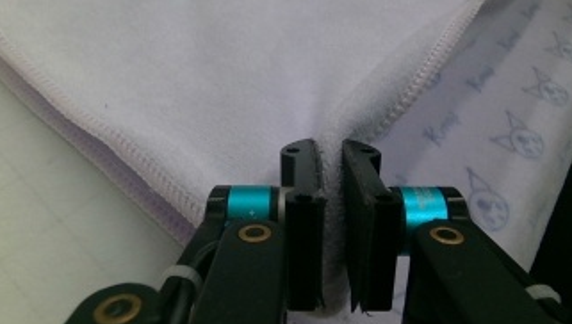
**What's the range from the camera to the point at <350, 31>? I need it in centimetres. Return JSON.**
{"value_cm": 20.5}

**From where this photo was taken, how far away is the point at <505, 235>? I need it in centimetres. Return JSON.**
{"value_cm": 15.5}

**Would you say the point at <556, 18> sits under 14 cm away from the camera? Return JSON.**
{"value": false}

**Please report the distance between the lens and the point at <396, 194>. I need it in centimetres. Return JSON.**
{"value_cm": 8.2}

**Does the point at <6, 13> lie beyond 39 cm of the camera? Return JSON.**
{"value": false}

